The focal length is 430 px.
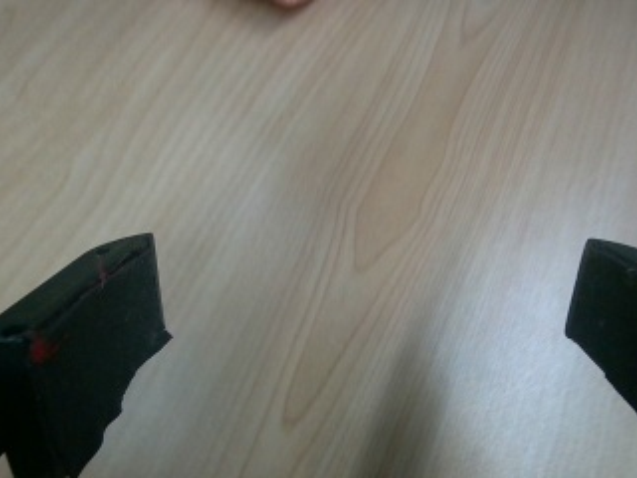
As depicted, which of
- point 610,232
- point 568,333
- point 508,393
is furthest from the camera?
point 610,232

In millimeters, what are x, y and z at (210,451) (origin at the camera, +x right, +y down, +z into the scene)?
(-35, 69, 139)

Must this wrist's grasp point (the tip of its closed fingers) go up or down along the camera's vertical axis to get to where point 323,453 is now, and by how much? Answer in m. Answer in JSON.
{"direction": "down", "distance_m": 0.061}

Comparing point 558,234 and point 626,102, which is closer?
point 558,234

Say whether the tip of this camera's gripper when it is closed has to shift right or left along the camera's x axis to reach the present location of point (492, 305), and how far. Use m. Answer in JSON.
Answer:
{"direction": "right", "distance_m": 0.052}

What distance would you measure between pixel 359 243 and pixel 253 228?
0.042m

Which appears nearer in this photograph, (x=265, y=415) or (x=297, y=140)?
(x=265, y=415)

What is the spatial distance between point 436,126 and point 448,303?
0.079 metres

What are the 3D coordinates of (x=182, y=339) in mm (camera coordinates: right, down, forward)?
(-49, 36, 154)

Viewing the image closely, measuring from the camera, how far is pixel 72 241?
172 mm

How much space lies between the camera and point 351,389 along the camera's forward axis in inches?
5.72

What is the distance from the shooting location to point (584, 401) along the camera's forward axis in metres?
0.141

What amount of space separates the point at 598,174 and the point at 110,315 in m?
0.186

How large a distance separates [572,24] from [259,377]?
217 mm

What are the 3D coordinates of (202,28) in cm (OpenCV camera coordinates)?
(-5.8, -10.5, 21.6)

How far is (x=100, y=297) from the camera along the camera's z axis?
6.5cm

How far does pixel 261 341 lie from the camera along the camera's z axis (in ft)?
0.502

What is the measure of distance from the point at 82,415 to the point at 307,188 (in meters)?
0.128

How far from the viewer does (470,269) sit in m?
0.160

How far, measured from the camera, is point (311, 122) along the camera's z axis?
7.49 inches

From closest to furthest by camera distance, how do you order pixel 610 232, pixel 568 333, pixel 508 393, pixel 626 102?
pixel 568 333
pixel 508 393
pixel 610 232
pixel 626 102

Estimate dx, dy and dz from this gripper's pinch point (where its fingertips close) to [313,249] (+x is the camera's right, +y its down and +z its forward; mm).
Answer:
(-13, -3, 53)

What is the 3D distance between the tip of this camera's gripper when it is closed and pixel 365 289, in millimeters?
47

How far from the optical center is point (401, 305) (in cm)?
15.6

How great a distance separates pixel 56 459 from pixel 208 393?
0.309 ft

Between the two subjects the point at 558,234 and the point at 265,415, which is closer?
the point at 265,415

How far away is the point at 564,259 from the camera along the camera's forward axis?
0.161 metres
